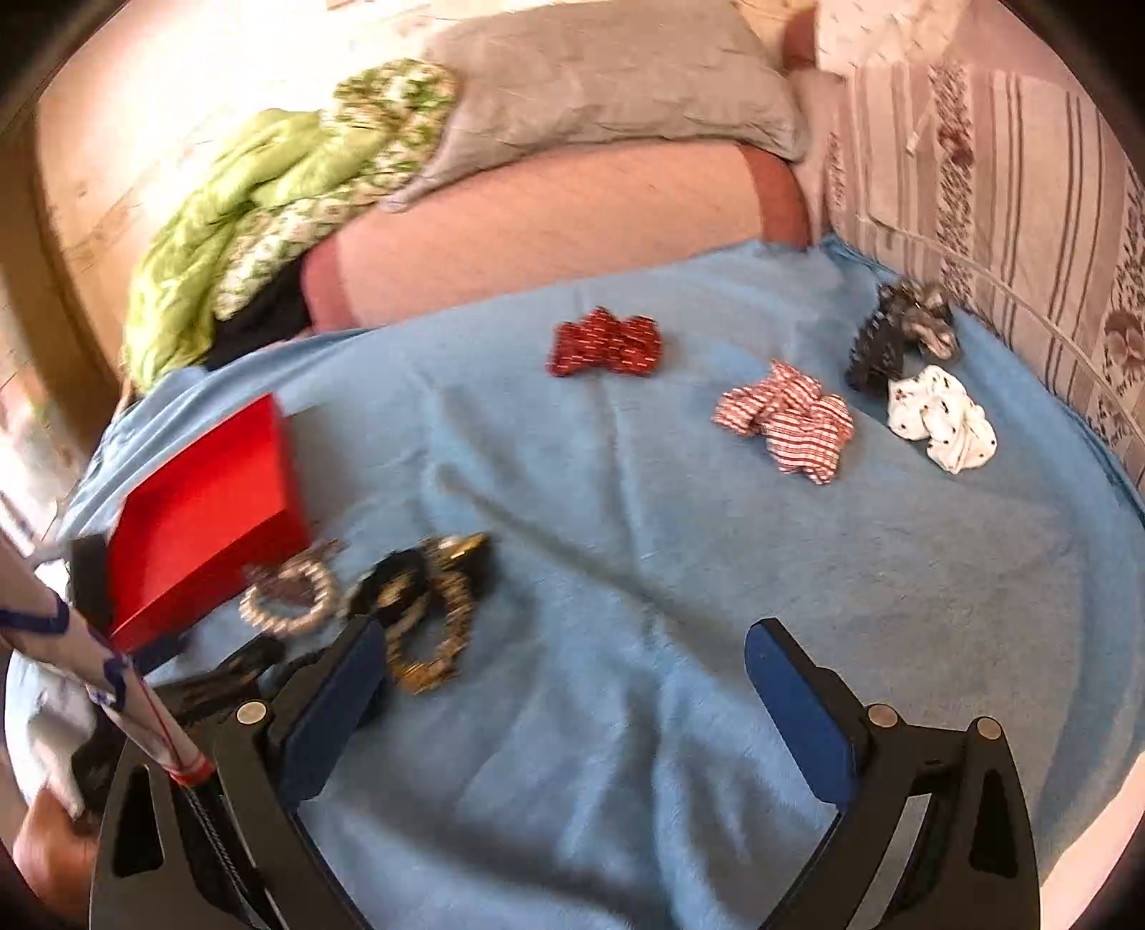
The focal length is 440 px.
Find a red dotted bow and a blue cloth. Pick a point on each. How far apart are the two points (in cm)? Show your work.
Red dotted bow: pixel (630, 347), depth ≈ 32.2 cm
Blue cloth: pixel (602, 770), depth ≈ 14.0 cm
Difference in the image plane ≈ 21.8 cm
Depth difference = 32.2 - 14.0 = 18.2 cm
Total distance = √(difference in the image plane² + depth difference²) = √(21.8² + 18.2²) = 28.4 cm
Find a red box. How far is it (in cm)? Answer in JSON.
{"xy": [220, 508], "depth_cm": 31.6}
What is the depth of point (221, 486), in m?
0.342
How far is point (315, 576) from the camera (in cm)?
23.5
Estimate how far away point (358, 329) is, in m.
0.587
